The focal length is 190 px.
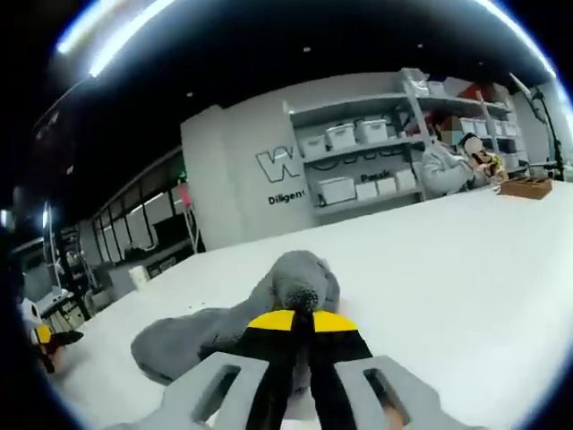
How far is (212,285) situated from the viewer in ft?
1.569

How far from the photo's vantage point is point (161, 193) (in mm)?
3193

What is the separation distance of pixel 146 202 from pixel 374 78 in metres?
5.054

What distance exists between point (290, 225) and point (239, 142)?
141.3 cm

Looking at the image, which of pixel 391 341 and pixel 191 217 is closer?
pixel 391 341

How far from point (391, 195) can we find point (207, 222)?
2.445m

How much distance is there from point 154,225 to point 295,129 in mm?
3253

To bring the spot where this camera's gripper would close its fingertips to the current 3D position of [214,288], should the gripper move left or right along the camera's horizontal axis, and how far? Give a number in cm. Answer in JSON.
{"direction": "left", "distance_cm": 22.9}

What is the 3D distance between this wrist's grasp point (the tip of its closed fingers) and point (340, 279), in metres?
0.246

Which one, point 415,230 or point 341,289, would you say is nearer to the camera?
point 341,289

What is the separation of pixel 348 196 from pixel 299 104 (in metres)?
1.526

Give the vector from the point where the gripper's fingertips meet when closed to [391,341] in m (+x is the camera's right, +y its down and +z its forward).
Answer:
(0.096, 0.077, 0.036)

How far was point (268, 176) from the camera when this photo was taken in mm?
2546

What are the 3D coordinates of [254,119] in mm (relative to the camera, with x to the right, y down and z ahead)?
(-611, -1521, 2429)

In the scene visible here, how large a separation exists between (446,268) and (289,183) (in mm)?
2399

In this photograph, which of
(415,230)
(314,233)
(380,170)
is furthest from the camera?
(380,170)

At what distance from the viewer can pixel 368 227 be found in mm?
671

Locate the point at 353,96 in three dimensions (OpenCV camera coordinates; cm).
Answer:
(82.9, -186.6, 223.6)

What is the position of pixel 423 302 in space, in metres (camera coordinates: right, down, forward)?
(0.175, 0.109, 0.204)

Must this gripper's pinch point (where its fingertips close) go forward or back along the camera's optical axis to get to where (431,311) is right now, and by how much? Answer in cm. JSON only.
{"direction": "forward", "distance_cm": 5.2}

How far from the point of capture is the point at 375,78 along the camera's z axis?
7.033ft

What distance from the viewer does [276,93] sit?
234.6 cm

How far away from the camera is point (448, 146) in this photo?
95.8cm

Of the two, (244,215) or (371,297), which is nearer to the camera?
(371,297)

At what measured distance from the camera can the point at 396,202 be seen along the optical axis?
234.6cm

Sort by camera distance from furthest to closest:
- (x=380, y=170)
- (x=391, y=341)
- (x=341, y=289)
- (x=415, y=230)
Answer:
(x=380, y=170), (x=415, y=230), (x=341, y=289), (x=391, y=341)

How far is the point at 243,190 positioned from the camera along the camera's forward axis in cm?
258.6
